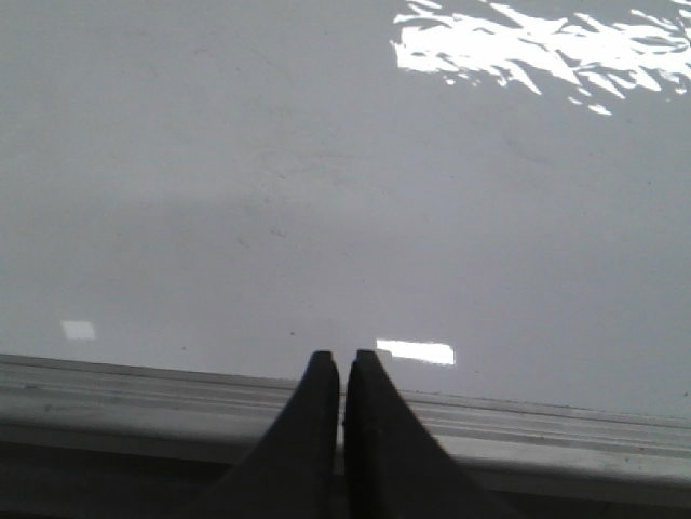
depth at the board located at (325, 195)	0.20 meters
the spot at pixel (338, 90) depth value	0.21 meters
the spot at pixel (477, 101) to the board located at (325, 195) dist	0.07 meters
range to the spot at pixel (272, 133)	0.20 meters
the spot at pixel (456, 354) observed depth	0.18 meters
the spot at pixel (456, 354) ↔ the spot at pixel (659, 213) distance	0.10 meters
